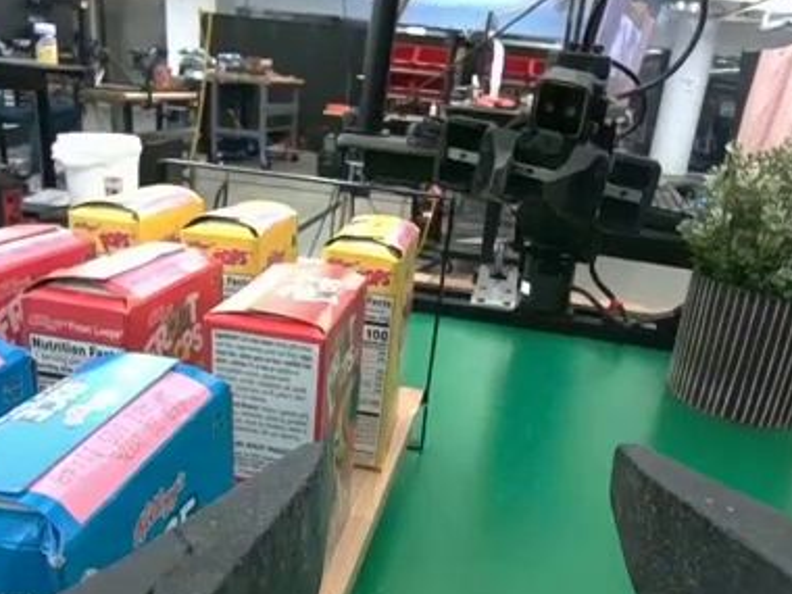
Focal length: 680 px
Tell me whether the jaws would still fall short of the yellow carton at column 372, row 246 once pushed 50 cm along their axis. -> no
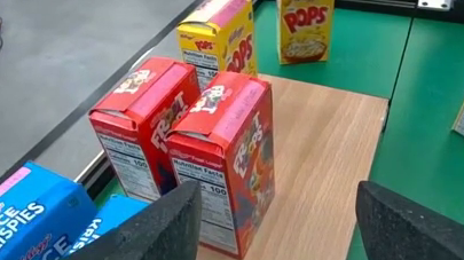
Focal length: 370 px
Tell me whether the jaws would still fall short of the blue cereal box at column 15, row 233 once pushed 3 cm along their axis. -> yes
